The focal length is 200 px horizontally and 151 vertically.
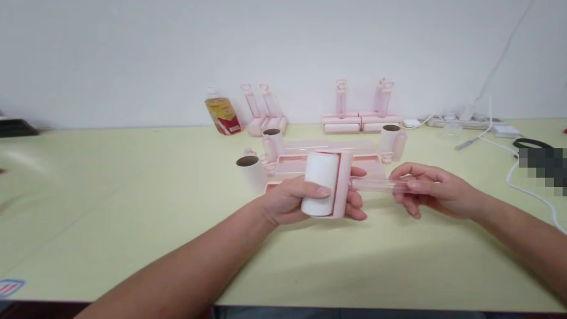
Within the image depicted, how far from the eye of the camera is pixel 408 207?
0.259 metres

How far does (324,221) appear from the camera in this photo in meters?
0.337

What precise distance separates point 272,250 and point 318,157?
0.202 m

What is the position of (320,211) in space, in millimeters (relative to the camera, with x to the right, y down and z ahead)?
(47, 86, 258)

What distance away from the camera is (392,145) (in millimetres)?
436

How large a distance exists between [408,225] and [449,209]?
0.087m

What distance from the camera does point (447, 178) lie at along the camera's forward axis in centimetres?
24.0

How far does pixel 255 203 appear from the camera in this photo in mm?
299

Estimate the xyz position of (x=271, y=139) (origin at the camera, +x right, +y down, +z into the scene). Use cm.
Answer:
(-2.5, -5.9, 46.0)

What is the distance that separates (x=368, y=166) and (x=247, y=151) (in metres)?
0.282

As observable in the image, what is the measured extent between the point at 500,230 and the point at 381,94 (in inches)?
18.93

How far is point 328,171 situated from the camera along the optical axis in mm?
249

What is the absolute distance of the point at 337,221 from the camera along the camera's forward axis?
33.5 cm

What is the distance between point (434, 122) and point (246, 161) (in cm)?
59.8

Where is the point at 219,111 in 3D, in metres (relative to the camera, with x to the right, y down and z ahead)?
(-0.189, -0.194, 0.658)

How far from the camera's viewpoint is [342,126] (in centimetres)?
59.0

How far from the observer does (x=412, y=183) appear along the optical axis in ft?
0.773
